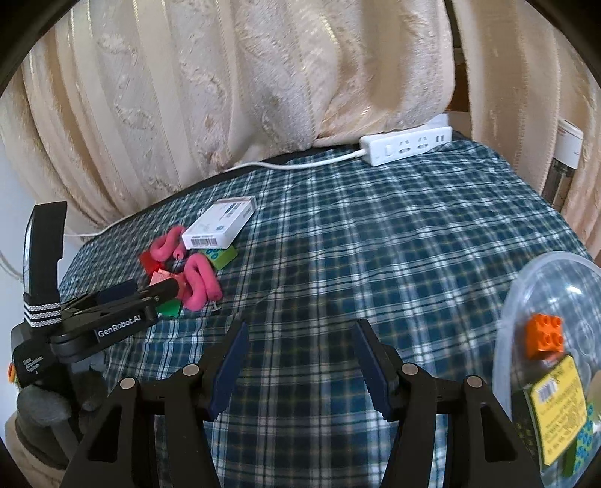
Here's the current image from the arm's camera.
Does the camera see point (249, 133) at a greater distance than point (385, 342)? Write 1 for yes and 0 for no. 1
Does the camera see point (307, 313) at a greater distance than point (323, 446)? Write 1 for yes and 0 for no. 1
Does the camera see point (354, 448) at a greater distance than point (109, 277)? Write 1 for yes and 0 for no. 0
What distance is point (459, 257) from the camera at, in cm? 17.9
